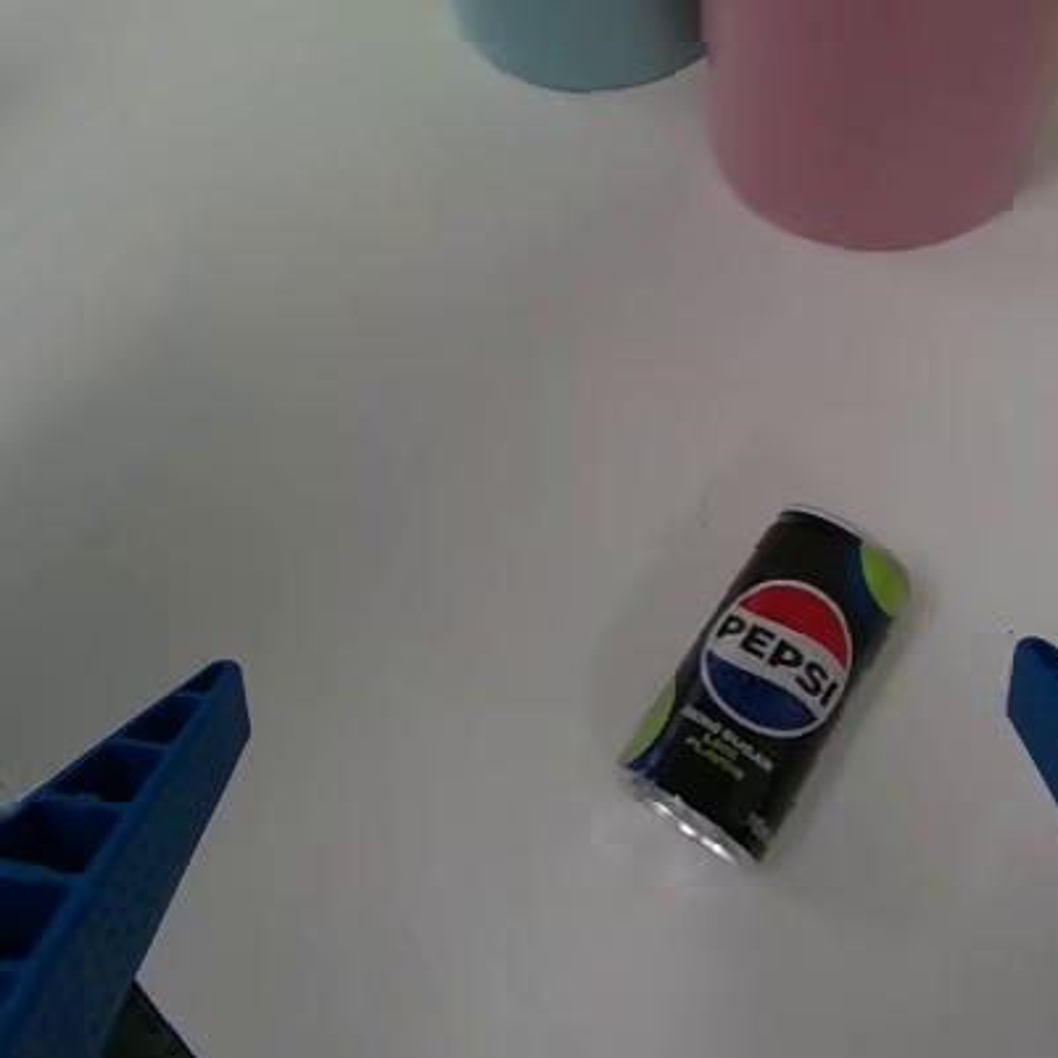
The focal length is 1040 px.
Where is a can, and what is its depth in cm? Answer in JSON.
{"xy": [766, 682], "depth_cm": 31.2}
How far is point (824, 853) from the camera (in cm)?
33.3
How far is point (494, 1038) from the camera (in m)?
0.315
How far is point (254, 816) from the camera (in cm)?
35.4
